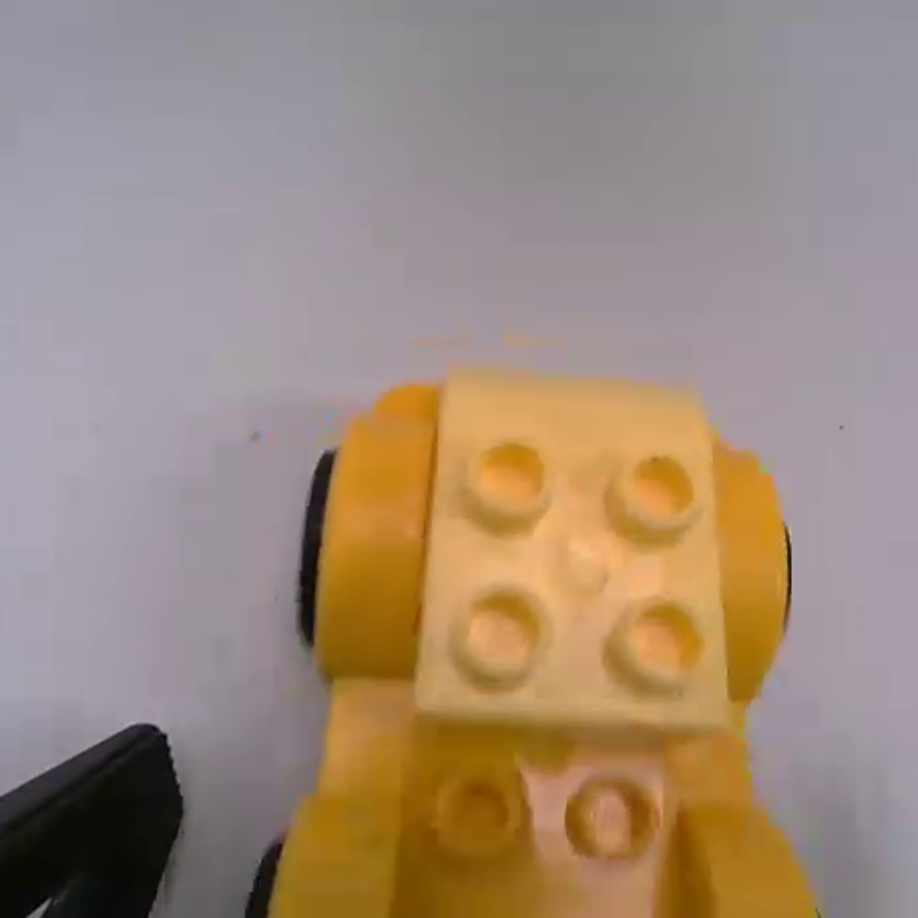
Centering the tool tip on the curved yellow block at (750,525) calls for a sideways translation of 2.3 cm to the right.
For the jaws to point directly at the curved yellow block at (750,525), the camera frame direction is up.
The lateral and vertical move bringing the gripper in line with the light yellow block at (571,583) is 0.2 cm to the right and 2.7 cm up.
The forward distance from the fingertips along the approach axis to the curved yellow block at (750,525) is 1.0 cm.
